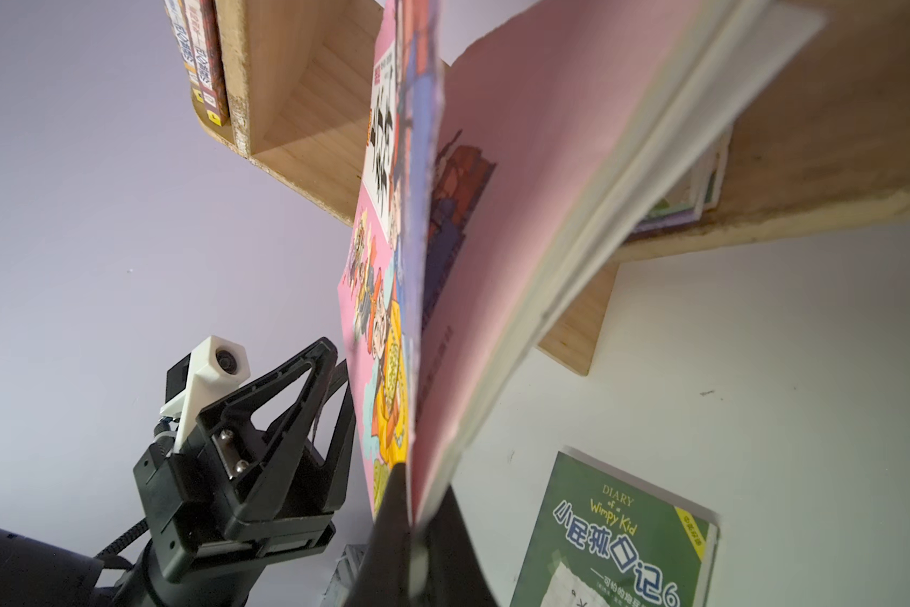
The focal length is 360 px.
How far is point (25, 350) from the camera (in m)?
0.565
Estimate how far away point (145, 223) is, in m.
0.629
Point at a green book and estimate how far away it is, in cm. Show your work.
Pixel: (623, 543)
Edges: (534, 526), (708, 580)
Span in the image = √((708 - 534)² + (580 - 526)²) = 182 px
Physical span ≈ 15.1 cm
Distance = focal length · physical span / span in the image = 360 · 15.1 / 182 = 29.9 cm
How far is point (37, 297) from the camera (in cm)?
57.5
